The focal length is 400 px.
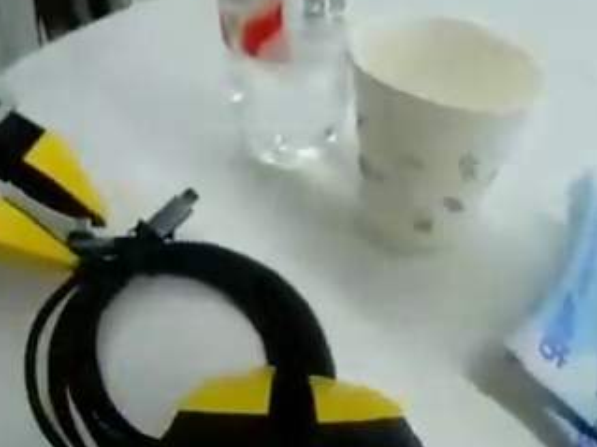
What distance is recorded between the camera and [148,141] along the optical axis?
226mm

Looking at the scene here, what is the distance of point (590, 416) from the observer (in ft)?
0.329

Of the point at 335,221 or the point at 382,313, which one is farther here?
the point at 335,221

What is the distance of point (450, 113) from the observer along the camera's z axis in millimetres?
106

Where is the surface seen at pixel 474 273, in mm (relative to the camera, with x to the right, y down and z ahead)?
(75, 22, 158)

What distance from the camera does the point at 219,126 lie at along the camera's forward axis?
9.14 inches

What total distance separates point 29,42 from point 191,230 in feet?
3.187

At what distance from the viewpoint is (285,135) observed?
7.47 inches

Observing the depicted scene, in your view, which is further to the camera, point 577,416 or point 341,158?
point 341,158

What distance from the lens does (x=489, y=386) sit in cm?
12.6

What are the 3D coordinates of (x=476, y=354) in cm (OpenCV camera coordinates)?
(6.8, 5.0, 13.5)

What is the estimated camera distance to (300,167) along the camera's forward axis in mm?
205

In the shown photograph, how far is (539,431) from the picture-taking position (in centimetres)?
11.2

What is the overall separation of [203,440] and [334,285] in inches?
3.79

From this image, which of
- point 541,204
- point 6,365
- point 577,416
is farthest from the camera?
point 541,204

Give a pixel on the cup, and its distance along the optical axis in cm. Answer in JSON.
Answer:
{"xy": [438, 137], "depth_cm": 11.5}

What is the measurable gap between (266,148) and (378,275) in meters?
0.087

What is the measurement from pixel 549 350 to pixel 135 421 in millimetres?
149

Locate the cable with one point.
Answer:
[158,322]
